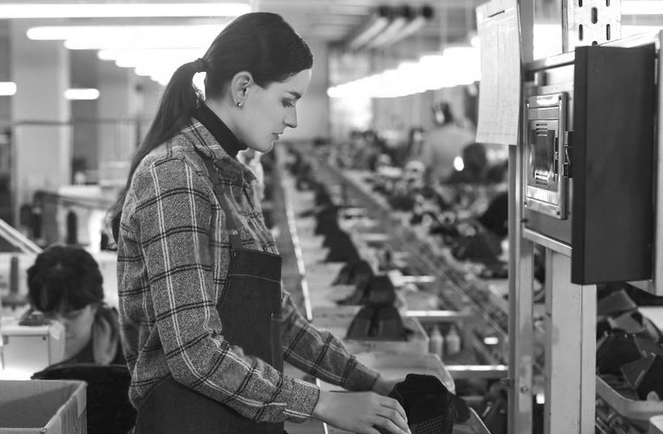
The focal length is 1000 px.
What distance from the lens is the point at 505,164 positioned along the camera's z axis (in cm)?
1193

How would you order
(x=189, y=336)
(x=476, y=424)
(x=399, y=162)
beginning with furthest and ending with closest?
(x=399, y=162) > (x=476, y=424) > (x=189, y=336)

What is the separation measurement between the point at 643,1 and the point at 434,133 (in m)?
6.63

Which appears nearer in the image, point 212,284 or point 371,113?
point 212,284

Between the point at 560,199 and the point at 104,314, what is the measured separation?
6.96 feet

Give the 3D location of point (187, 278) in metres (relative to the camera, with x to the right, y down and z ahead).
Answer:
(-0.24, 0.10, 1.68)

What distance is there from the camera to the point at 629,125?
4.97 ft

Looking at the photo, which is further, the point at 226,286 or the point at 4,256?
the point at 4,256

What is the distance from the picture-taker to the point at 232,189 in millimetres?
1854

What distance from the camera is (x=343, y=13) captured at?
64.4 ft

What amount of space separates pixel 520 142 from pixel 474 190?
750 centimetres

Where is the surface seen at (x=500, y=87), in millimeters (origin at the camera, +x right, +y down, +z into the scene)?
(380, -292, 2270)

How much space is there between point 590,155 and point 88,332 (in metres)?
2.43

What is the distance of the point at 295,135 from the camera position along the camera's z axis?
1073 inches

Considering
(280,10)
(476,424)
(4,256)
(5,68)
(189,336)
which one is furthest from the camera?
(5,68)

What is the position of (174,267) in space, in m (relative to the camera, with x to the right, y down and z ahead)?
(-0.26, 0.08, 1.68)

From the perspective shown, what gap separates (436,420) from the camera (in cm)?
197

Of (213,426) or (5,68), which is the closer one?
(213,426)

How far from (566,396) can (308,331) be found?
56cm

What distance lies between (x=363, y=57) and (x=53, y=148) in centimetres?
1523

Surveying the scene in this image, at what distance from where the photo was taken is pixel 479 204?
867cm

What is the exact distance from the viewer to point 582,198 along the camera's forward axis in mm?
1520

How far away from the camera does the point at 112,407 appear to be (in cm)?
264
